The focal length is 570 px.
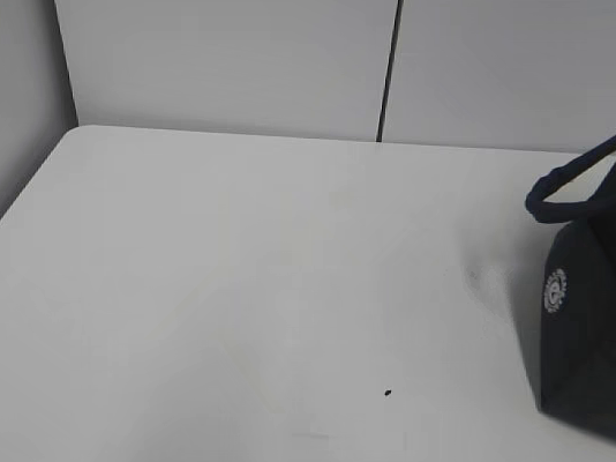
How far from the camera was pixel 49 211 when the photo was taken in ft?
1.81

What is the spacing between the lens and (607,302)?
366 millimetres

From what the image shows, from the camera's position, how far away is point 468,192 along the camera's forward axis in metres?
0.62

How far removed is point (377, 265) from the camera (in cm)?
52.8

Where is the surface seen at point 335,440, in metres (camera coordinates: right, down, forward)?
(0.019, 0.147, 0.402)

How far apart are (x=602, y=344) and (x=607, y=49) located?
0.40m

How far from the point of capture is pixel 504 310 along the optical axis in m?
0.50

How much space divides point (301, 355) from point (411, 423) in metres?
0.10

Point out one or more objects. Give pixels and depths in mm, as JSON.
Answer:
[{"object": "lunch bag", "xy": [603, 317], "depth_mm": 364}]

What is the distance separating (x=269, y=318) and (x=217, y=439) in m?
0.11

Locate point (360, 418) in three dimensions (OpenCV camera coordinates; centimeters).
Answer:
(3.8, 13.6, 41.5)

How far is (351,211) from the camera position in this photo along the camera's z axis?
58.2 centimetres

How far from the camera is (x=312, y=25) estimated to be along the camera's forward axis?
61.3cm

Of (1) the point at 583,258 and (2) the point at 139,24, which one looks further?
(2) the point at 139,24

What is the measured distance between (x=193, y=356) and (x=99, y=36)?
1.293ft

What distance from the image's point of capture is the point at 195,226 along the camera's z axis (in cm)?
54.9
